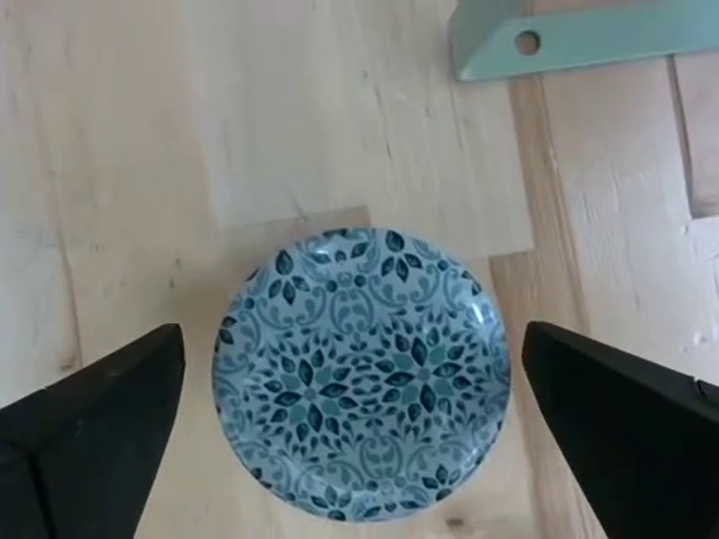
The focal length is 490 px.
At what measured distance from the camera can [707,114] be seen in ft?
0.459

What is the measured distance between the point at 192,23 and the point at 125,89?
1.04 inches

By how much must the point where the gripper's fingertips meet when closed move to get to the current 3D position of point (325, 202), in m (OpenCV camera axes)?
(-0.011, -0.037, 0.026)

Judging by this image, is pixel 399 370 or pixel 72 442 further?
pixel 399 370

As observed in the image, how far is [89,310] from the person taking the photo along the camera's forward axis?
134mm

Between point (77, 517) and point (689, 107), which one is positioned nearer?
point (77, 517)

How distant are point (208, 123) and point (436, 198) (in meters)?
0.067

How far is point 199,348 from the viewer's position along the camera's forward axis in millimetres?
136

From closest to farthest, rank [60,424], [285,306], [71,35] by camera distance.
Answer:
[60,424]
[285,306]
[71,35]

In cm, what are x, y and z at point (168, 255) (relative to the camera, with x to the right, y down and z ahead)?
(-5.4, -0.4, 13.4)

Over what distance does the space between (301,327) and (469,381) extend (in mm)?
37

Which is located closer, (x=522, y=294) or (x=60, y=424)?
(x=60, y=424)

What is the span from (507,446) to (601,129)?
0.092 m

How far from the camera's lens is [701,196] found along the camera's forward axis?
0.141 m

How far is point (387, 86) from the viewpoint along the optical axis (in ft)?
0.444

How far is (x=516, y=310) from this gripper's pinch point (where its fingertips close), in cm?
5.2

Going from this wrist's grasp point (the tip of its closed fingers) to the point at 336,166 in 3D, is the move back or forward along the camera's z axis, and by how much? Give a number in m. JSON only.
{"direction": "forward", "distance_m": 0.026}

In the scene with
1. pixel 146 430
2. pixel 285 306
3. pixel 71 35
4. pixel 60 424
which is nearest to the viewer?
pixel 60 424

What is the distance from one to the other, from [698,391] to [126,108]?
0.472 ft

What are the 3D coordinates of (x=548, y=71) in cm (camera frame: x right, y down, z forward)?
(5.2, -5.4, 13.7)

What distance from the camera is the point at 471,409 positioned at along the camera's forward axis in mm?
105

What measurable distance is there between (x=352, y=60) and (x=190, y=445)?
11.8cm

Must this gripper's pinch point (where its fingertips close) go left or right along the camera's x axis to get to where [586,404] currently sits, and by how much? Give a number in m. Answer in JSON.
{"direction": "right", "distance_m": 0.038}

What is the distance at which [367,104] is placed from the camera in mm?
135

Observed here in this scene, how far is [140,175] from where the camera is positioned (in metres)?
0.133

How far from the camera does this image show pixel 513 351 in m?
0.141

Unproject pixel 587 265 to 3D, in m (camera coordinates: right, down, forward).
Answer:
(0.063, -0.001, 0.140)
